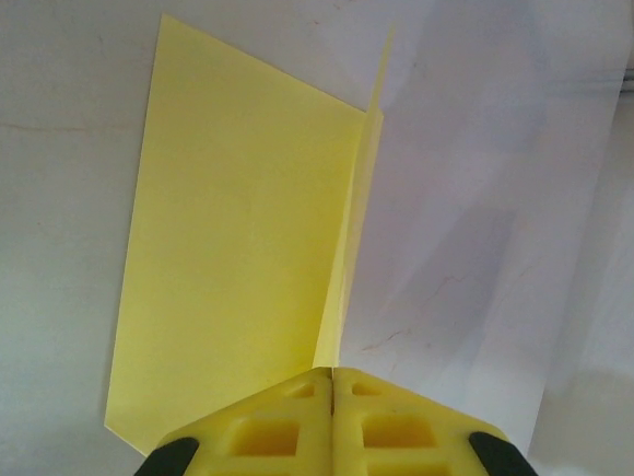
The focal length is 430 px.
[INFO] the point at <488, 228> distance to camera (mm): 296
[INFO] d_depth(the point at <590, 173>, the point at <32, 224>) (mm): 453
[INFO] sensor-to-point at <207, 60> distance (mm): 114
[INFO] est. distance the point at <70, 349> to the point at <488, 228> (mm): 265
